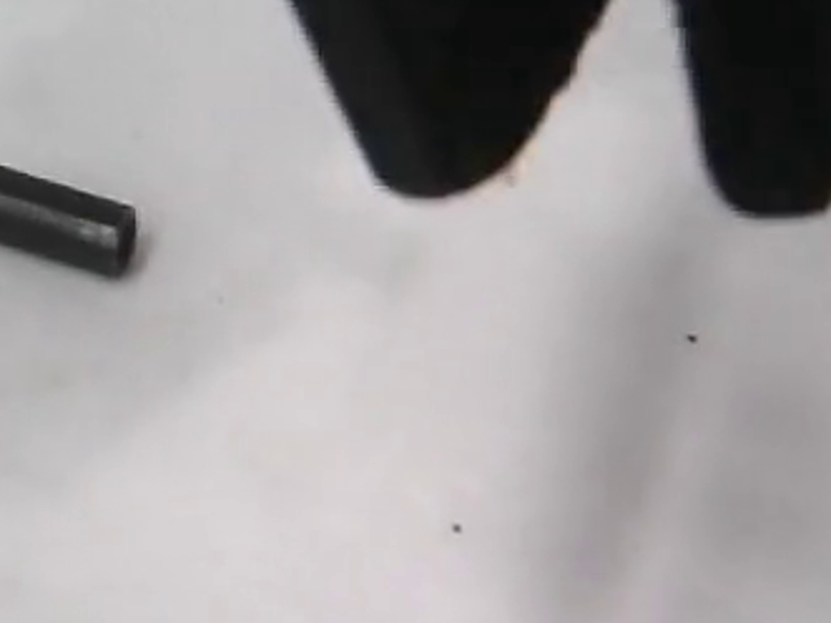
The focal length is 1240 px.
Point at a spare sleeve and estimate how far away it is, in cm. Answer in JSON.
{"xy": [56, 214], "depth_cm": 27.6}
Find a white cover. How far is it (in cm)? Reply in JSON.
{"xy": [171, 503], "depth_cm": 26.7}
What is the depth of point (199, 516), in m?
0.268
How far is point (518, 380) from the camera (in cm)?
30.3
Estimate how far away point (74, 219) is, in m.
0.276
